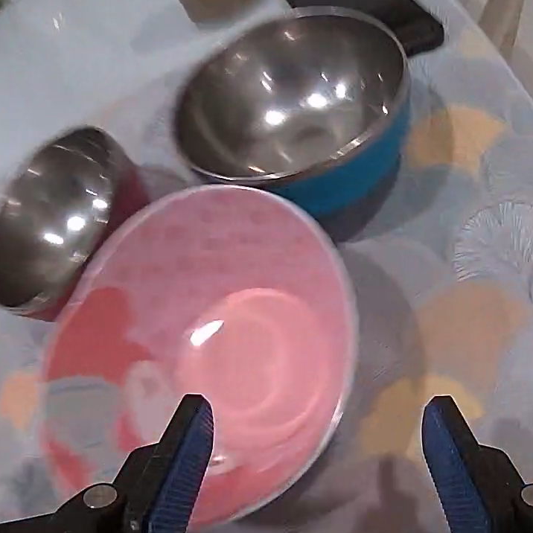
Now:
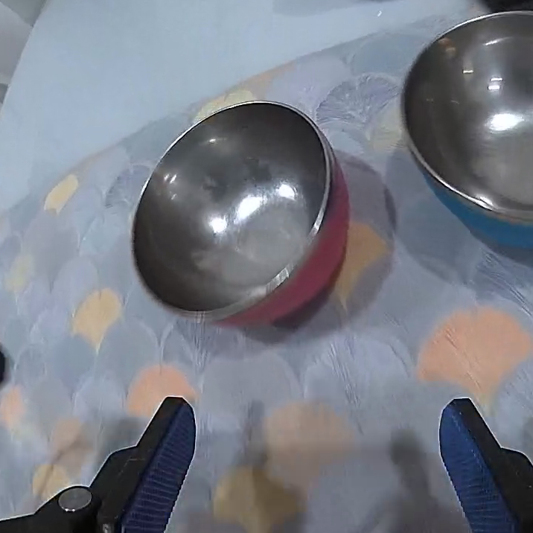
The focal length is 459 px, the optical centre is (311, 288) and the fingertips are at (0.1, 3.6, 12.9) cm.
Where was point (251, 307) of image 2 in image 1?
[52, 298]
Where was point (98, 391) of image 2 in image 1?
out of view
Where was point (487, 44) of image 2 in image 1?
[256, 48]
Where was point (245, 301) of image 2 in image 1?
[50, 292]
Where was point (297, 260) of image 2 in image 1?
[89, 251]
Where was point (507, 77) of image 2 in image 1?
[275, 74]
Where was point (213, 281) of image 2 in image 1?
[41, 284]
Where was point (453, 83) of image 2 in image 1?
[223, 87]
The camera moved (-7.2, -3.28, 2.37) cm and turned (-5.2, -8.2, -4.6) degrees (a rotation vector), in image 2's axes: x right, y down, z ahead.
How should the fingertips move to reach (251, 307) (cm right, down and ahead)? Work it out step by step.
In image 1: (52, 298)
Lens distortion: too large to triangulate
Depth by eye ≈ 19.9 cm
Right of the camera = (x − centre x) × depth ÷ focal length = (251 − 311) × 19.9 ÷ 459 = -2.6 cm
Down from the camera = (y − centre y) × depth ÷ focal length = (307 − 288) × 19.9 ÷ 459 = 0.8 cm
Offset = (right, down, depth) − fingertips = (-2.6, 0.8, 19.9) − (0.1, 3.6, 12.9) = (-2.7, -2.8, 7.0) cm
Between the fingers? no
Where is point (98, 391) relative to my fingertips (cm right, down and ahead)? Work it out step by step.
In image 1: out of view, so can't triangulate
Depth by eye ≈ 30.3 cm
Right of the camera ≈ -15.5 cm
Down from the camera ≈ 7.5 cm
Offset = (right, down, depth) − fingertips = (-15.5, 7.5, 30.3) − (0.1, 3.6, 12.9) = (-15.6, 3.9, 17.4) cm
Between the fingers? no
